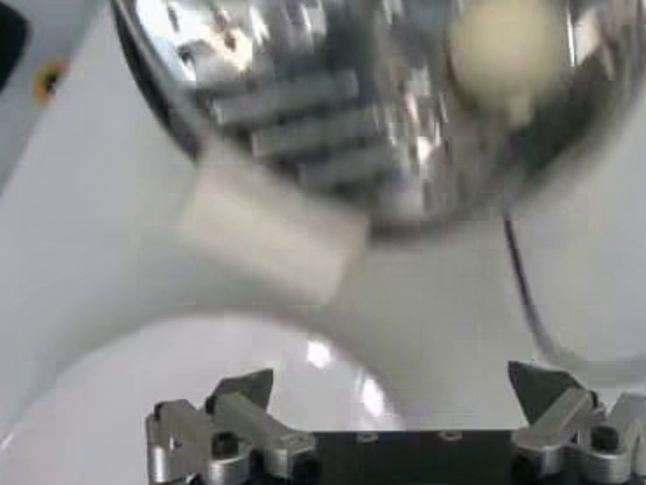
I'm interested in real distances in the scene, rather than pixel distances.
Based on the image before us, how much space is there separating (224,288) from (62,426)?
0.147 m

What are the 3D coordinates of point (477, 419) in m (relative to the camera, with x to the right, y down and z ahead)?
(0.133, 0.152, 0.486)

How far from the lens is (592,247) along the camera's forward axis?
52.4 centimetres

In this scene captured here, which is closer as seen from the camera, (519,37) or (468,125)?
(519,37)

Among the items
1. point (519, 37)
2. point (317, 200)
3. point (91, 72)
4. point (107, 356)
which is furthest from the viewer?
point (91, 72)

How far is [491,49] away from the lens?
31.7cm

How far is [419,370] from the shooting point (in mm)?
481

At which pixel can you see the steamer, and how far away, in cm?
[382, 140], 33.9 cm

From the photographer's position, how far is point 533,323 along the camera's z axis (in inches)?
19.87

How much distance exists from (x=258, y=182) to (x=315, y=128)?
76mm

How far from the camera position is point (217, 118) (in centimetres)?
32.0

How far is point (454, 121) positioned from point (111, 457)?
1.095 ft

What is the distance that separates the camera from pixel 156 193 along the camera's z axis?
17.95 inches

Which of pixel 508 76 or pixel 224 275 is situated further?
pixel 224 275

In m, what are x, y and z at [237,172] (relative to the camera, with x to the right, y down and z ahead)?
(-0.039, -0.032, 0.270)

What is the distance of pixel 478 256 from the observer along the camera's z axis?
0.502 metres

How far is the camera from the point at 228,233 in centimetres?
27.3

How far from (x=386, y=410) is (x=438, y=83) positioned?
0.822ft

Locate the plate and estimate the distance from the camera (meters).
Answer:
(104, 436), 0.423 meters
